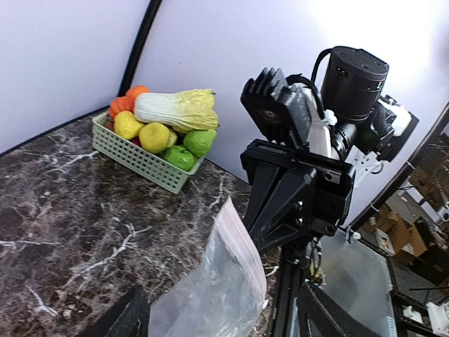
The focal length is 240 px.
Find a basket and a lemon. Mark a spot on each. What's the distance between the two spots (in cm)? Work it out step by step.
Basket: at (119, 149), depth ≈ 56.1 cm
Lemon: at (156, 137), depth ≈ 53.1 cm
Gap across the image ≈ 10.7 cm
Depth gap = 56.1 − 53.1 = 3.0 cm
Total distance = √(gap across the image² + depth gap²) = √(10.7² + 3.0²) = 11.1 cm
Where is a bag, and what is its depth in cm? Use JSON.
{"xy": [226, 296], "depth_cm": 11.9}
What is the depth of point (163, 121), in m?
0.550
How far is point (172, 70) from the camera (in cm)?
77.1
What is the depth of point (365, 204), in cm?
76.3
